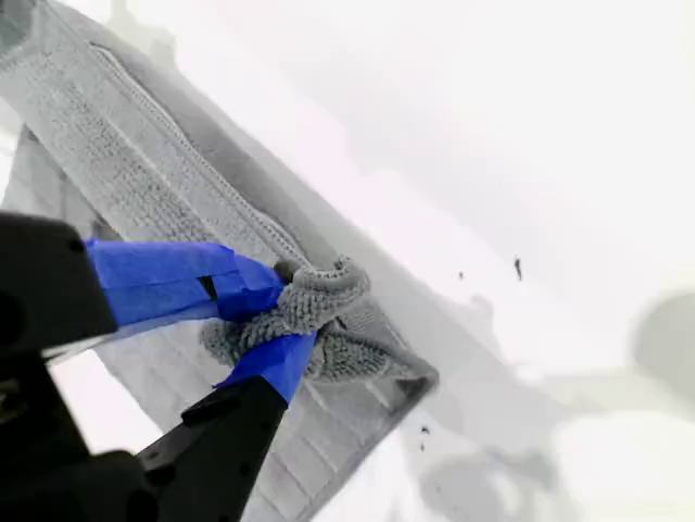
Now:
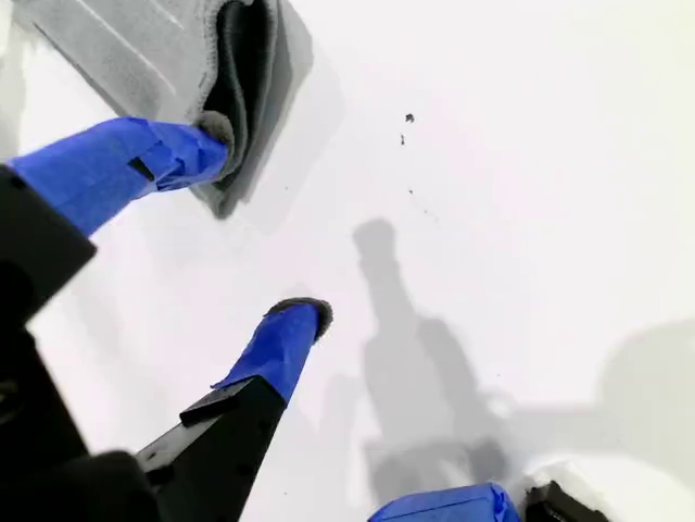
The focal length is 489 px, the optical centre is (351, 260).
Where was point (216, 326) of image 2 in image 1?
out of view
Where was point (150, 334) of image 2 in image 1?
out of view
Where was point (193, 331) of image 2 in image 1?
out of view
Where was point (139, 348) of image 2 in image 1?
out of view
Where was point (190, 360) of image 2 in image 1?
out of view
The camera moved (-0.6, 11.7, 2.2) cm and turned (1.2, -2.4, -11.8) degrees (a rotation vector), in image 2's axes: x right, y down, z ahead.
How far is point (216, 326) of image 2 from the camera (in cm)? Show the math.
Same point in image 1: out of view, so can't triangulate
Depth ≈ 24.7 cm
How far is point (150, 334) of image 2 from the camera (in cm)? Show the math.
Same point in image 1: out of view, so can't triangulate
Depth ≈ 28.9 cm
